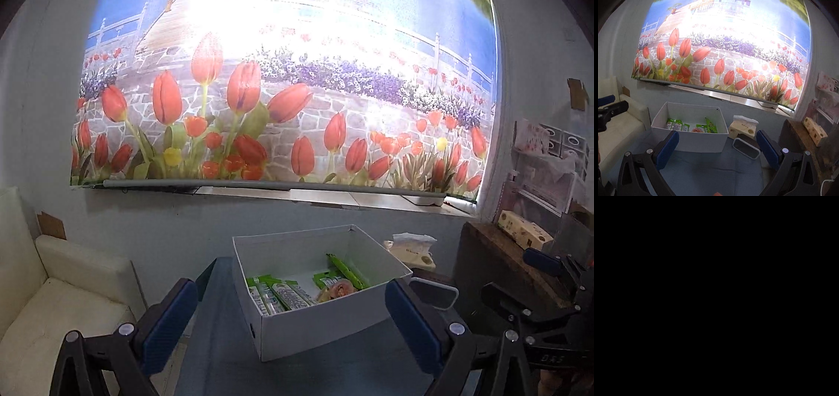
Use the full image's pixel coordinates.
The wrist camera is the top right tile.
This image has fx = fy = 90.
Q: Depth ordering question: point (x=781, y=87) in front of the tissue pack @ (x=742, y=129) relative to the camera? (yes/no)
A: No
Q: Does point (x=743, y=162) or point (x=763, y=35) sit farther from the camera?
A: point (x=763, y=35)
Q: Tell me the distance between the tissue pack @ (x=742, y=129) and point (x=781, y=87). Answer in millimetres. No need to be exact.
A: 412
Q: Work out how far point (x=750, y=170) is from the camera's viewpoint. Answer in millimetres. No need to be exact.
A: 292
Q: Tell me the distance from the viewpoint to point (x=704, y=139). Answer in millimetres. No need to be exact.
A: 315
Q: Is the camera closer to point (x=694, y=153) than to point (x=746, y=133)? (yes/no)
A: Yes
